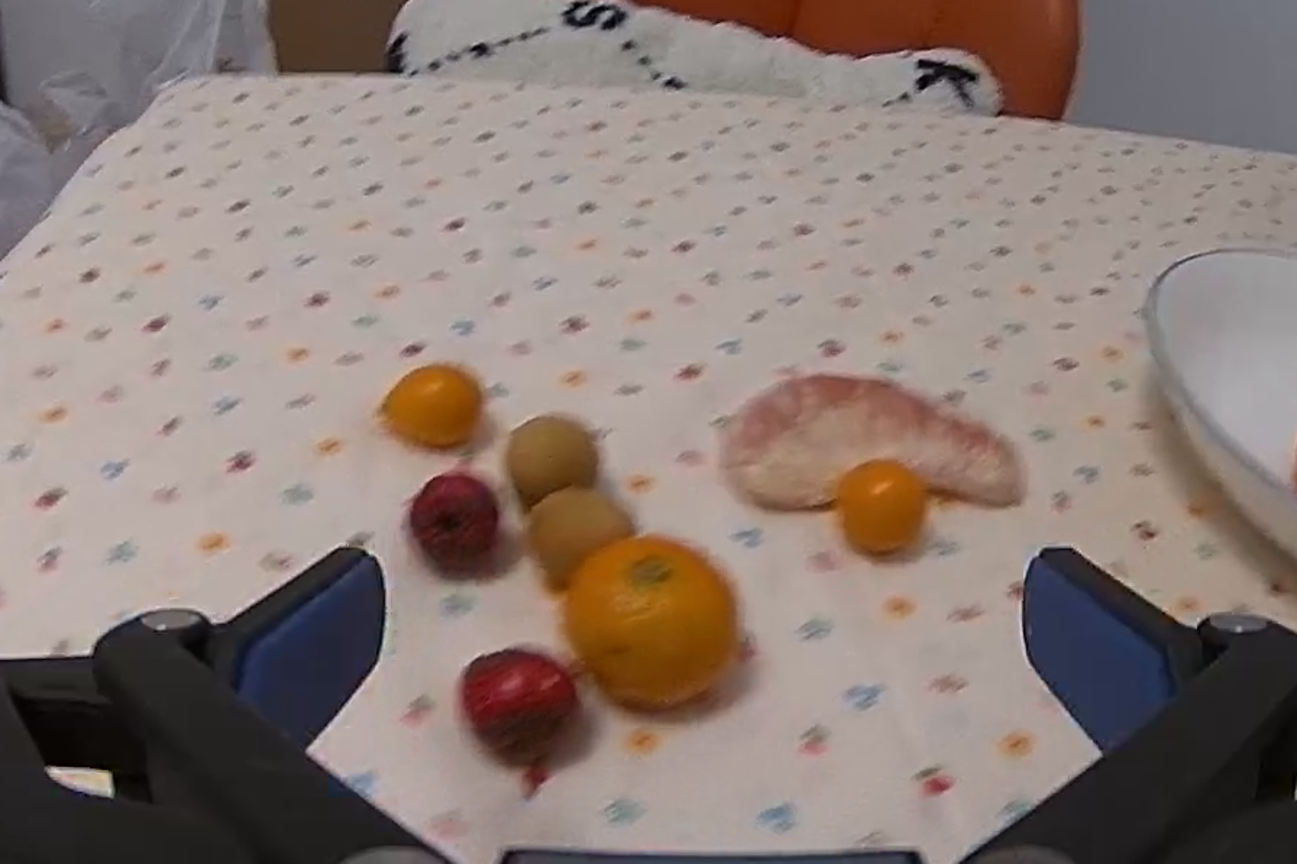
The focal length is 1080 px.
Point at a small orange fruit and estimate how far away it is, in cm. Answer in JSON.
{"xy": [879, 498], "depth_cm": 27.6}
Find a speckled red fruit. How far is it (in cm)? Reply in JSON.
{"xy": [517, 701], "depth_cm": 20.4}
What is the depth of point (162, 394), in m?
0.292
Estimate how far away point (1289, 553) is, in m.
0.283
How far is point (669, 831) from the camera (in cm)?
20.2
